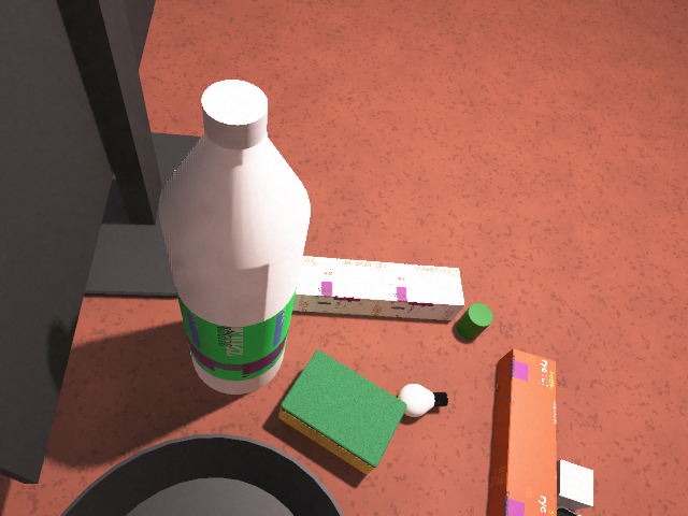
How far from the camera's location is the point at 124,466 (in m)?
0.38

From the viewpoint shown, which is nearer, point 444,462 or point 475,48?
point 444,462

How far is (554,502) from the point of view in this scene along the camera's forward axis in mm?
432

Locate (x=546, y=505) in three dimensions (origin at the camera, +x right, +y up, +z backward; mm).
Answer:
(173, -212, -430)

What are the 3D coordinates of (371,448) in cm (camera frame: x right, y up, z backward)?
(2.3, -16.2, -42.6)

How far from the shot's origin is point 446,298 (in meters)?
0.52

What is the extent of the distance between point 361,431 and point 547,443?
0.17m

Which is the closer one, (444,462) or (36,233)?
(36,233)

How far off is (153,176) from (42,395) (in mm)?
255

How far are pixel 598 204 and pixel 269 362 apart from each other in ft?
1.67

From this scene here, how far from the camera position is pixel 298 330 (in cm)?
51.4

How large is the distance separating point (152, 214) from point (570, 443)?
0.48 meters

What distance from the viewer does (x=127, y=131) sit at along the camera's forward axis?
424 millimetres

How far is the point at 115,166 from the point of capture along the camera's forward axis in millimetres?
458

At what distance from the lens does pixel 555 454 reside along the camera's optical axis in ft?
1.49

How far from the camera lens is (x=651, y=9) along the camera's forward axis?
1.01m

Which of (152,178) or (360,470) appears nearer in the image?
(360,470)
